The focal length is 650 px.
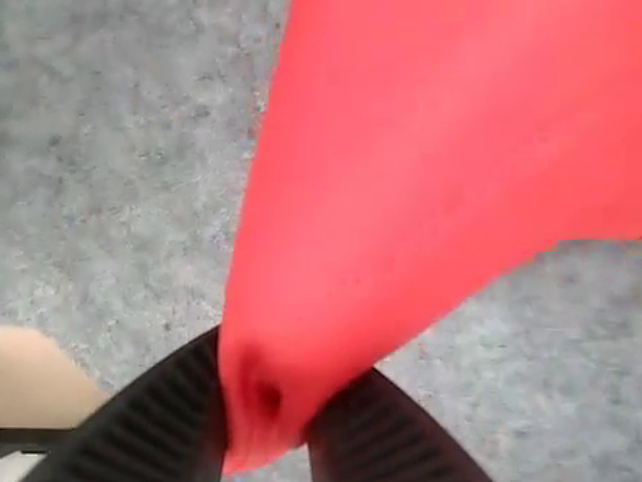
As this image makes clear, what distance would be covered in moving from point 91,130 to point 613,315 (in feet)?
0.473

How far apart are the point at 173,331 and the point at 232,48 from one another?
8.6cm

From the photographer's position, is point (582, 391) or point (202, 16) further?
point (582, 391)

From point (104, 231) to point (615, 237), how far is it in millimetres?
130

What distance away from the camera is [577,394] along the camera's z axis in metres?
0.195

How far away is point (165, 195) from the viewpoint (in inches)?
6.50

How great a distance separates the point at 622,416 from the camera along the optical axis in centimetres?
19.9

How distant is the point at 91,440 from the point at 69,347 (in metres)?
0.113

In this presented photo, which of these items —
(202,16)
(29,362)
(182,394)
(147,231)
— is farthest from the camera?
(29,362)

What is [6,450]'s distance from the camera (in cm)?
22.3

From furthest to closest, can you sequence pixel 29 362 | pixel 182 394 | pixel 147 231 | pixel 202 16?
pixel 29 362
pixel 147 231
pixel 202 16
pixel 182 394

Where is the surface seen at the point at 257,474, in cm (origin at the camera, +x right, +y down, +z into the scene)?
(-2.1, 7.7, 21.8)

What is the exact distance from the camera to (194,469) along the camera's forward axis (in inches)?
3.65

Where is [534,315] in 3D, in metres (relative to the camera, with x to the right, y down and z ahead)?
(0.058, 0.020, 0.179)

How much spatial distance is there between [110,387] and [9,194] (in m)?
0.069

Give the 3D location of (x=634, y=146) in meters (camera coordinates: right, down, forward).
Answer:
(0.068, -0.020, 0.141)

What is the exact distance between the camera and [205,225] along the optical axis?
0.169m

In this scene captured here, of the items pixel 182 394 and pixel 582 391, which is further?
pixel 582 391

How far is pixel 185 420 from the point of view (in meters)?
0.101

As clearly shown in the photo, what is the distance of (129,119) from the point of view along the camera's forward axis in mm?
155

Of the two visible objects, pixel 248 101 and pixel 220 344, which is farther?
pixel 248 101

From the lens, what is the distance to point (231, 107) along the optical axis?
151 millimetres

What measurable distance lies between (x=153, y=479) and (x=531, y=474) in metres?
0.164
